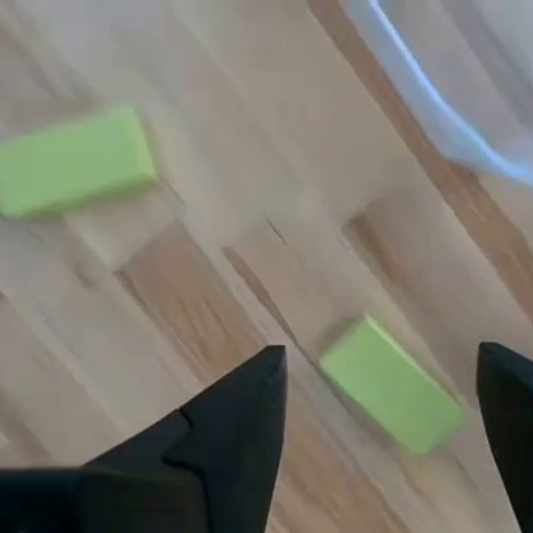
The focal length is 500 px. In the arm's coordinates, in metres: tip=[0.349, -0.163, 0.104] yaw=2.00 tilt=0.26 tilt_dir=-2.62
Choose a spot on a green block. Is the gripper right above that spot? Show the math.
Green block: pixel (367, 362)
Spot straight below the gripper: (370, 294)
Error right in the picture ≈ -0.002 m
Error up in the picture ≈ -0.028 m
Picture right, in the arm's axes = (cos(yaw), sin(yaw)) = (cos(2.00), sin(2.00)) = (-0.416, 0.909)
Picture up, in the arm's axes = (-sin(yaw), cos(yaw)) = (-0.909, -0.416)
Move = error right * picture right + error up * picture up = -0.002 * (-0.416, 0.909) + (-0.028) * (-0.909, -0.416) = (0.026, 0.010) m
Goal = tip + move = (0.349, -0.163) + (0.026, 0.010) = (0.375, -0.153) m
Length of the move = sqrt(0.026^2 + 0.010^2) = 0.028 m
Lined up (within 0.02 m)? 0.028 >= 0.02, so no
